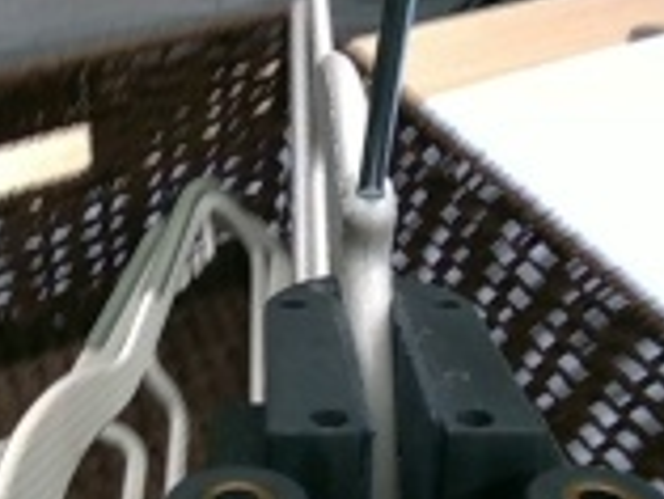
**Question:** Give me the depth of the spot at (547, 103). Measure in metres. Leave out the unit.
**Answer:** 0.550

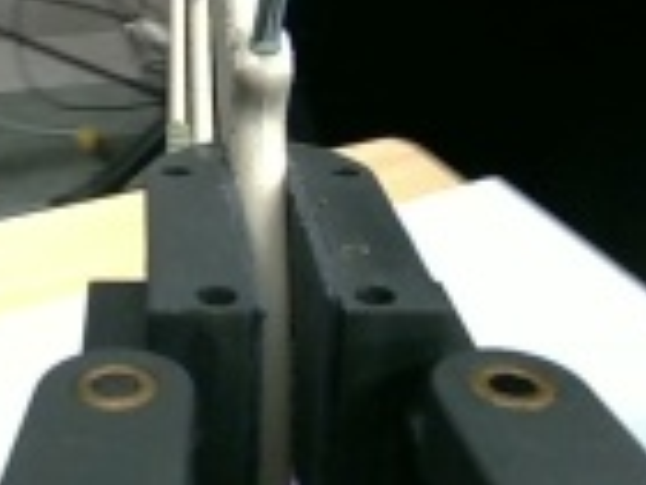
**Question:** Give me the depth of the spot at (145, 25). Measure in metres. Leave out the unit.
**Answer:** 2.202

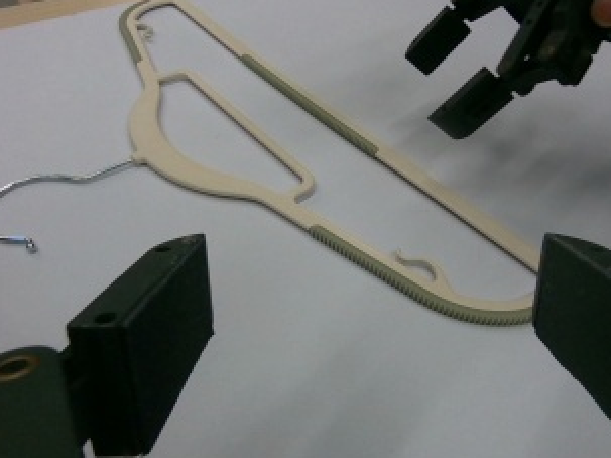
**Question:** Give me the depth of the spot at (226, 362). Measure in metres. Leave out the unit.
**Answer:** 0.179

